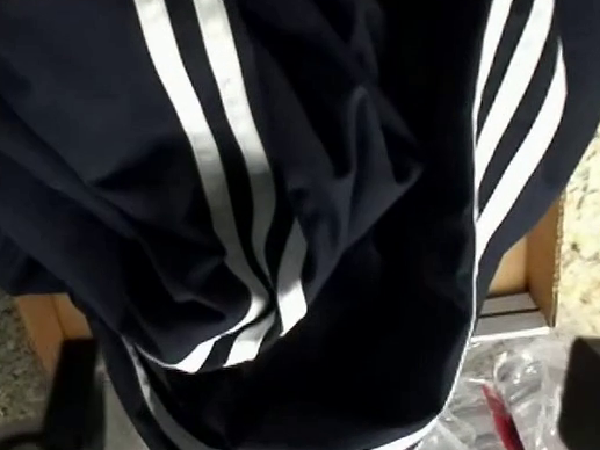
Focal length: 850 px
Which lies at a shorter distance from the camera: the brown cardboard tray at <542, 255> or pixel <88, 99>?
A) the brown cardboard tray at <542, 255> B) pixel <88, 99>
B) pixel <88, 99>
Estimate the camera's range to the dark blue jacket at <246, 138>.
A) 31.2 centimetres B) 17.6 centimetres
A) 31.2 centimetres
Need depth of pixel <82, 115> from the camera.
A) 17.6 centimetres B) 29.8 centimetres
B) 29.8 centimetres
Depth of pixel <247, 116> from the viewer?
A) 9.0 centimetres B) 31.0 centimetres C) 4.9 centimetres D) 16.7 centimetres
B) 31.0 centimetres
